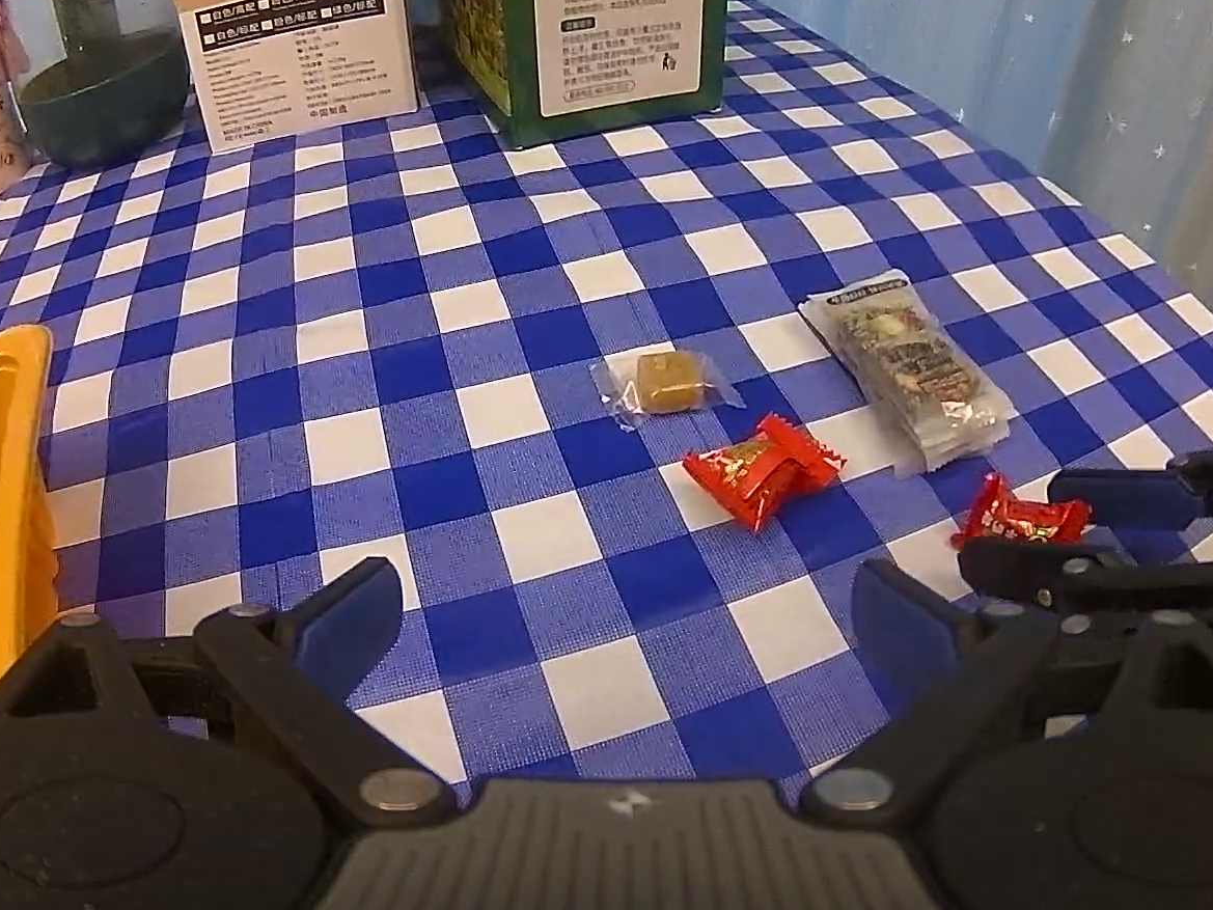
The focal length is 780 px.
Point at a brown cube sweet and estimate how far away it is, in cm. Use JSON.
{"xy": [668, 376], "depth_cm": 26.7}
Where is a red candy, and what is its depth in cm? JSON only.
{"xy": [997, 512], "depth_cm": 21.8}
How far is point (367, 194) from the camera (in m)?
0.363
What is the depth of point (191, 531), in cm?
22.4
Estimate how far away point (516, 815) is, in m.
0.056
